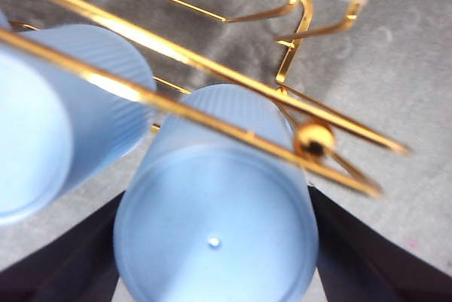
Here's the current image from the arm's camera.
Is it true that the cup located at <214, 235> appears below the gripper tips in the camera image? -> Yes.
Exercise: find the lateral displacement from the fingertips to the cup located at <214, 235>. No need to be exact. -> Estimate: 2 mm to the left.
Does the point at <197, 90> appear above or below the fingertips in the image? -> The point at <197, 90> appears above the fingertips in the image.
